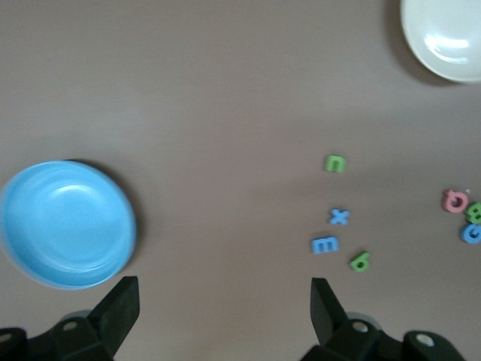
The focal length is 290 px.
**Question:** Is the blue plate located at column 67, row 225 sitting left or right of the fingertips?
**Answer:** left

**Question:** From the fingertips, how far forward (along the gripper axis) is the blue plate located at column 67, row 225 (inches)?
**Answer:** 11.1

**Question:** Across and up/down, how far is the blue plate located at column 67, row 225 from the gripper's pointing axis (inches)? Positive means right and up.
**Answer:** (-10.3, -1.1)

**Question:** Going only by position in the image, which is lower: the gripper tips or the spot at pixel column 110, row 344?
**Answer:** the spot at pixel column 110, row 344

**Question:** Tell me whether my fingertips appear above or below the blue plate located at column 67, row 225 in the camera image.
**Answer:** below

